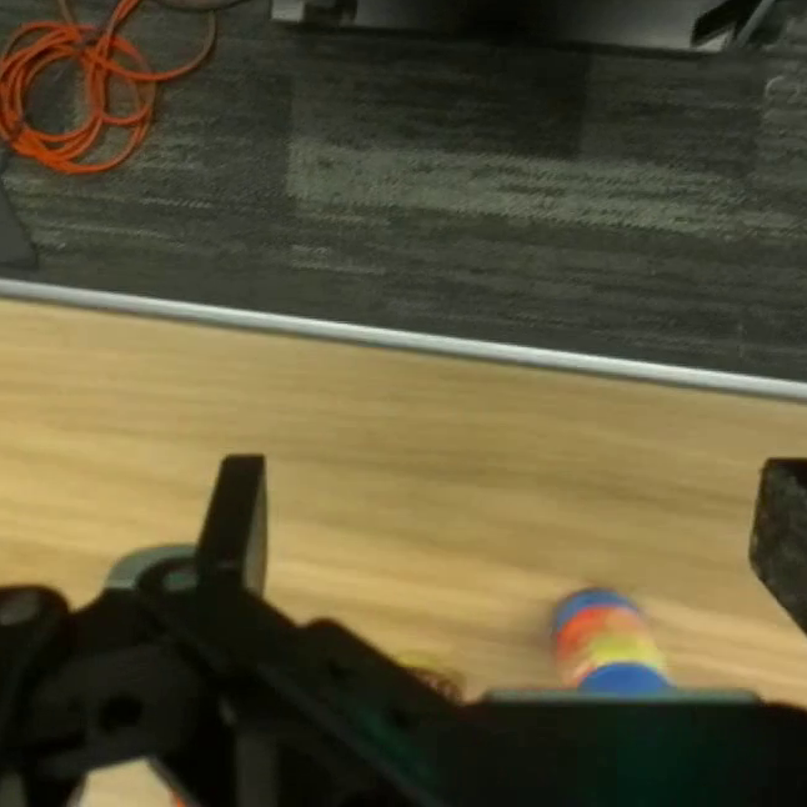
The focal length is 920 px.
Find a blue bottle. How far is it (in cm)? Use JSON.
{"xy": [606, 638], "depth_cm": 28.8}
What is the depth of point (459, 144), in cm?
137.5
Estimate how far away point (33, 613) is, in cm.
10.5
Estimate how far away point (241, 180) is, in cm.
143.5
